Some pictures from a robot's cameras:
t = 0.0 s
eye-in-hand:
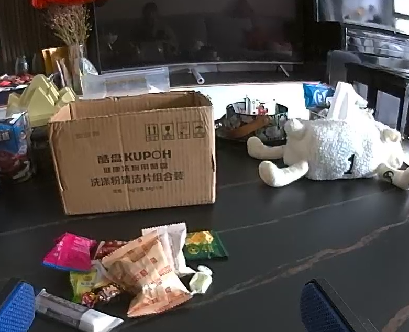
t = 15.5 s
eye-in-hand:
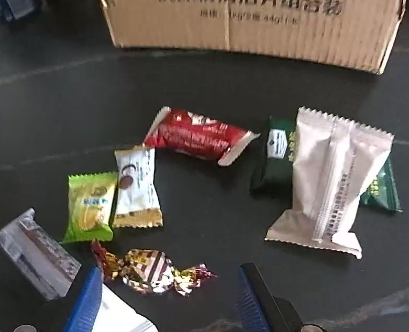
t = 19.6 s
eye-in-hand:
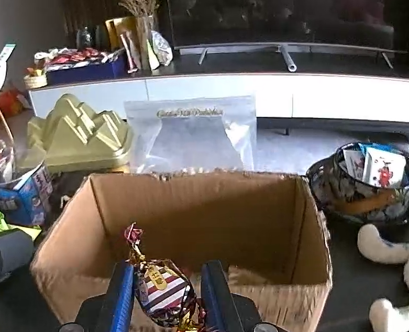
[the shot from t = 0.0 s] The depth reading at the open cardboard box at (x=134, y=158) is 17 inches.
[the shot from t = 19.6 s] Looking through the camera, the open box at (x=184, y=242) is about 15 inches away.
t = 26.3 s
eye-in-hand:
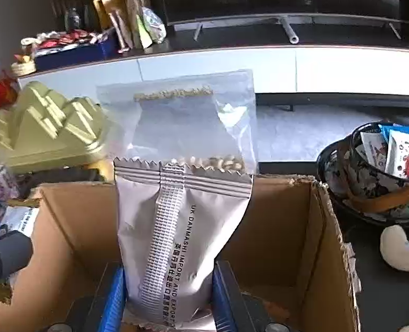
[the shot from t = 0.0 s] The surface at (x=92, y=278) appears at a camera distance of 13 inches.
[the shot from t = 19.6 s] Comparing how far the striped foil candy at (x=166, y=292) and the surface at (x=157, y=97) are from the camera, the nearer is the striped foil candy at (x=166, y=292).
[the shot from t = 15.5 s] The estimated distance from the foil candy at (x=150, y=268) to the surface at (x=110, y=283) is 1 inch.
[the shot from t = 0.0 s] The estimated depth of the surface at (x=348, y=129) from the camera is 22 inches.
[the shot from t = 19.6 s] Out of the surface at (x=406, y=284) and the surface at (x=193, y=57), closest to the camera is the surface at (x=406, y=284).
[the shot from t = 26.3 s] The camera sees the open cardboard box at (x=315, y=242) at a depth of 9 inches.
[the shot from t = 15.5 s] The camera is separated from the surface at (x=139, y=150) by 8 inches.
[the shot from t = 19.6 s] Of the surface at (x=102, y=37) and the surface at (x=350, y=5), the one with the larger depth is the surface at (x=102, y=37).
